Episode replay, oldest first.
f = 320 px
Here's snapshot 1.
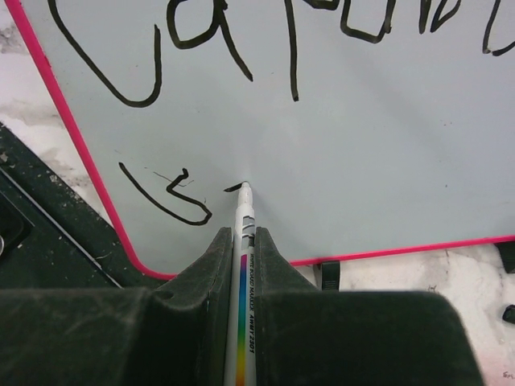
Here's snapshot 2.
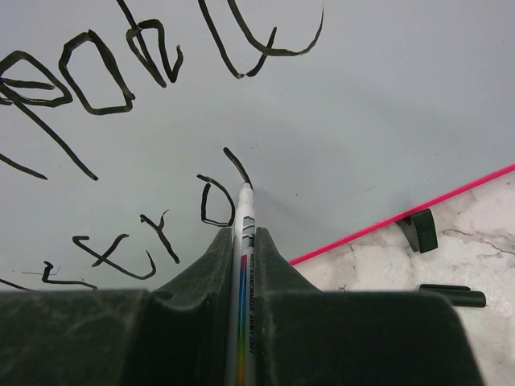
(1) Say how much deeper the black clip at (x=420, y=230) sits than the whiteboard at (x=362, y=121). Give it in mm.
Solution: 30 mm
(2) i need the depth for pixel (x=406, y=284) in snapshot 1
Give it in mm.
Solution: 245 mm
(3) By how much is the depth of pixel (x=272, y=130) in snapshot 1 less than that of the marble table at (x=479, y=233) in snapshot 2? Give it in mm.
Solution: 58 mm
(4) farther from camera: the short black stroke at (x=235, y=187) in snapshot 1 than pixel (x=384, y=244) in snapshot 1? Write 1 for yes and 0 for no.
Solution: 0
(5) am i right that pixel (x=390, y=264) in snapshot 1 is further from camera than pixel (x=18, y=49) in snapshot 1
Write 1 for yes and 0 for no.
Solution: 0
